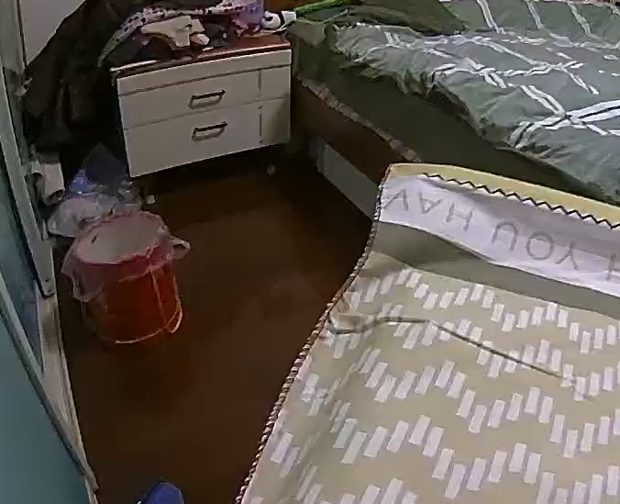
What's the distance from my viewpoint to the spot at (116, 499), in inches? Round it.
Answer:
Approximately 38 inches.
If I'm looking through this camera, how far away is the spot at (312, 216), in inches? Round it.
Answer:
I'd say 71 inches.
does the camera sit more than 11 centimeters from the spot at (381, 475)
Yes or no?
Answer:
yes
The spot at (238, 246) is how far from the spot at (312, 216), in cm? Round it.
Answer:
Around 27 centimeters.
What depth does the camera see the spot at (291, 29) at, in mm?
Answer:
Somewhere near 1902 millimeters.
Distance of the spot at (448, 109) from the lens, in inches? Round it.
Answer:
The depth is 48 inches.
